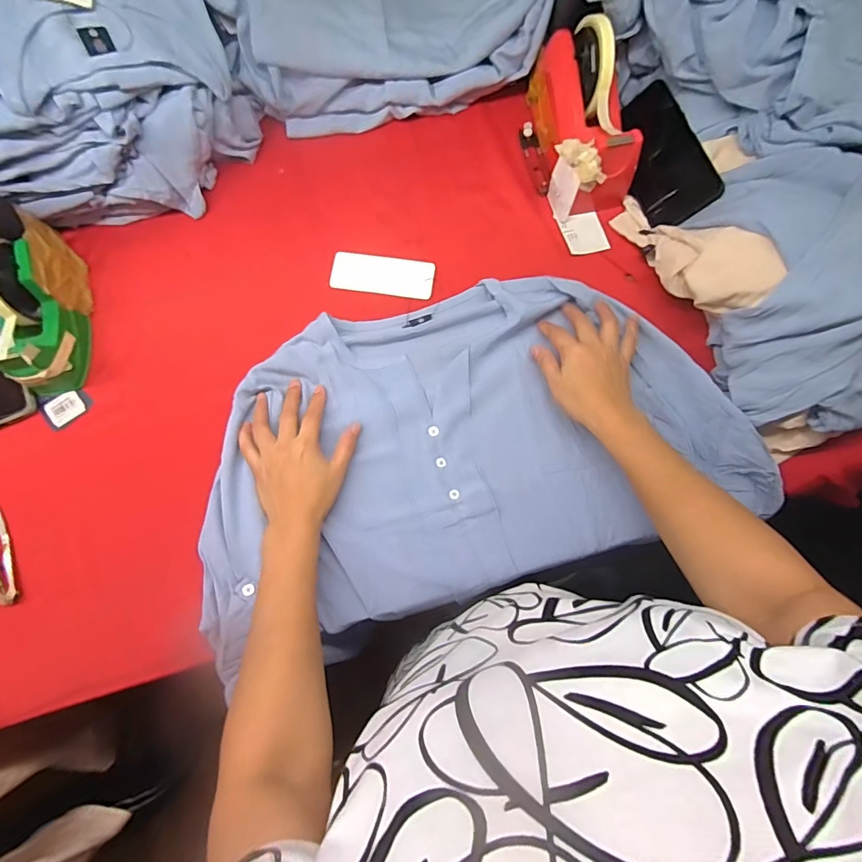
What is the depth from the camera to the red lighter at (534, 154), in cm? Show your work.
Opposite edges: (523, 123), (546, 195)
Real span parallel to the image plane ≈ 9.7 cm
Span in pixels = √((546 - 523)² + (195 - 123)²) = 76 px
Focal length ≈ 450 px
Distance = focal length · real span / span in pixels = 450 · 9.7 / 76 = 57.4 cm
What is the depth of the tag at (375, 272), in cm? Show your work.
Opposite edges: (331, 269), (433, 282)
Real span parallel to the image plane ≈ 12.5 cm
Span in pixels = √((433 - 331)² + (282 - 269)²) = 103 px
Distance = focal length · real span / span in pixels = 450 · 12.5 / 103 = 54.6 cm
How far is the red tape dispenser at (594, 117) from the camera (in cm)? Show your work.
Opposite edges: (553, 33), (603, 211)
Real span parallel to the image plane ≈ 21.6 cm
Span in pixels = √((603 - 553)² + (211 - 33)²) = 185 px
Distance = focal length · real span / span in pixels = 450 · 21.6 / 185 = 52.5 cm
